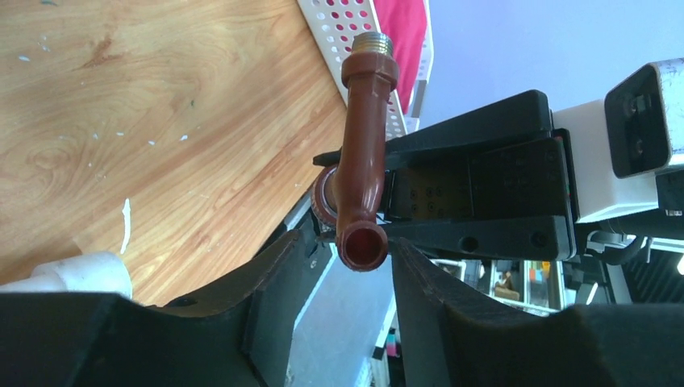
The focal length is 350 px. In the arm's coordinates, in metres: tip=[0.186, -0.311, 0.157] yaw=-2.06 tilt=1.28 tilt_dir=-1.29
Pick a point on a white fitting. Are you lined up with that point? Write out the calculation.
White fitting: at (93, 272)
Going straight down, the gripper lands at: (117, 209)
Error right in the picture: about -0.033 m
Error up in the picture: about -0.023 m
Picture right, in the arm's axes = (cos(yaw), sin(yaw)) = (cos(-2.06), sin(-2.06)) = (-0.470, -0.883)
Picture up, in the arm's axes = (-sin(yaw), cos(yaw)) = (0.883, -0.470)
Move = error right * picture right + error up * picture up = -0.033 * (-0.470, -0.883) + (-0.023) * (0.883, -0.470) = (-0.005, 0.040) m
Target = tip + move = (0.186, -0.311) + (-0.005, 0.040) = (0.181, -0.271) m
Length of the move = sqrt((-0.005)^2 + 0.040^2) = 0.040 m
Lined up (within 0.02 m)? 0.040 >= 0.02, so no
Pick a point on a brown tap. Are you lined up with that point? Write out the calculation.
Brown tap: at (350, 181)
Going straight down, the gripper lands at: (117, 209)
Error right in the picture: about 0.001 m
Error up in the picture: about 0.026 m
Picture right, in the arm's axes = (cos(yaw), sin(yaw)) = (cos(-2.06), sin(-2.06)) = (-0.470, -0.883)
Picture up, in the arm's axes = (-sin(yaw), cos(yaw)) = (0.883, -0.470)
Move = error right * picture right + error up * picture up = 0.001 * (-0.470, -0.883) + 0.026 * (0.883, -0.470) = (0.022, -0.013) m
Target = tip + move = (0.186, -0.311) + (0.022, -0.013) = (0.208, -0.324) m
Length of the move = sqrt(0.022^2 + (-0.013)^2) = 0.026 m
Lined up (within 0.02 m)? 0.026 >= 0.02, so no
